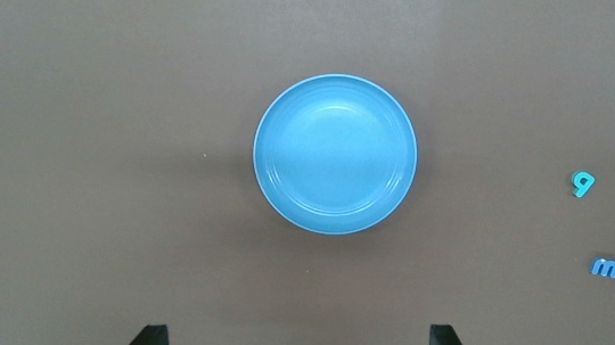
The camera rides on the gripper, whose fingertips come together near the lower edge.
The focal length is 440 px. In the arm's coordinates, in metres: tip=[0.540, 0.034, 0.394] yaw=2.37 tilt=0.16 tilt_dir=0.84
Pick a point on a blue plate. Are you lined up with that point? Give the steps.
Blue plate: at (336, 152)
Spot straight below the gripper: (317, 139)
Gap right in the picture ≈ 0.024 m
Gap up in the picture ≈ -0.016 m
Picture right, in the arm's axes = (cos(yaw), sin(yaw)) = (cos(2.37), sin(2.37)) = (-0.717, 0.697)
Picture up, in the arm's axes = (-sin(yaw), cos(yaw)) = (-0.697, -0.717)
Move = gap right * picture right + gap up * picture up = 0.024 * (-0.717, 0.697) + (-0.016) * (-0.697, -0.717) = (-0.006, 0.028) m
Goal = tip + move = (0.540, 0.034) + (-0.006, 0.028) = (0.534, 0.062) m
Distance to move = sqrt((-0.006)^2 + 0.028^2) = 0.029 m
Lined up (within 0.02 m)? 0.029 >= 0.02, so no
